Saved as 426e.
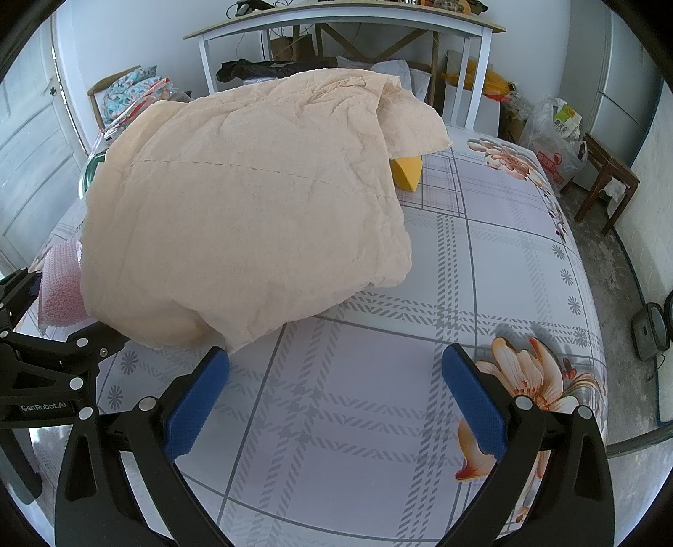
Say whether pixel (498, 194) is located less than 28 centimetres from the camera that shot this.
Yes.
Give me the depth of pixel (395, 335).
12.9 centimetres.
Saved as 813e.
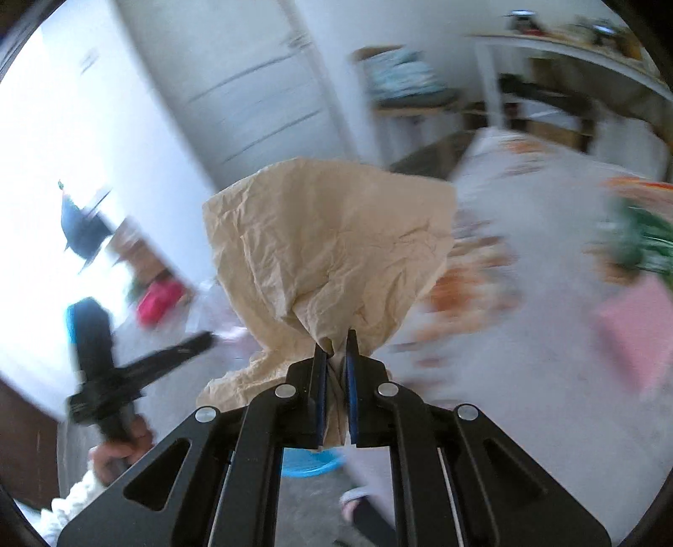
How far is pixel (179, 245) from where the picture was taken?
111.0 centimetres.
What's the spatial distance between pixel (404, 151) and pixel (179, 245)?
138.5 centimetres.
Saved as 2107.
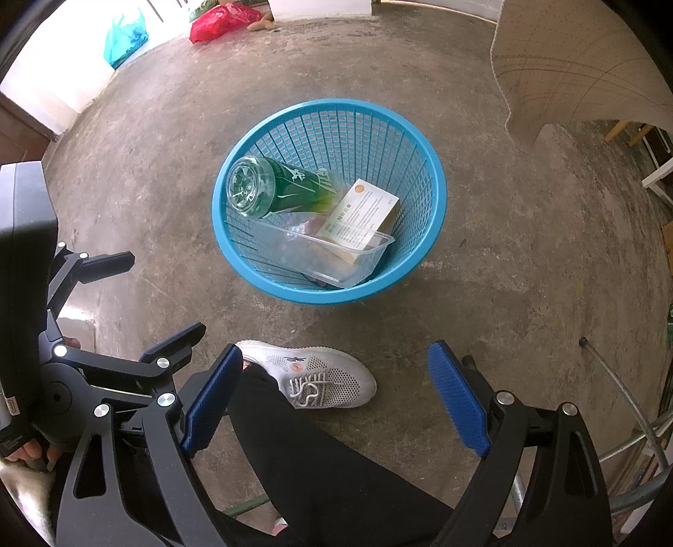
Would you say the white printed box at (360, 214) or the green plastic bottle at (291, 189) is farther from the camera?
The white printed box.
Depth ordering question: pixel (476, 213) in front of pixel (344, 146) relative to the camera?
No.
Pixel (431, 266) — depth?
42.9 centimetres.
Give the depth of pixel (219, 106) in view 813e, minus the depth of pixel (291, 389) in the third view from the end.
89.4 centimetres.
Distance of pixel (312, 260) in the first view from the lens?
10.3 centimetres.
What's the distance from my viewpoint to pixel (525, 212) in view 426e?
18.5 centimetres.
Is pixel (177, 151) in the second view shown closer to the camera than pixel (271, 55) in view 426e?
Yes.
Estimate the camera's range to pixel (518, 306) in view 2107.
40.1 centimetres.
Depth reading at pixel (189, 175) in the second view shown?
97.0 centimetres.
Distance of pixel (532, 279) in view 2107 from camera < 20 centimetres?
No.
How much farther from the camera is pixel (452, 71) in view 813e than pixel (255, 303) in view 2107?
71.6 centimetres.
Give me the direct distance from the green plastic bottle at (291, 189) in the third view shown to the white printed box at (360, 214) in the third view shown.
11.0 centimetres.
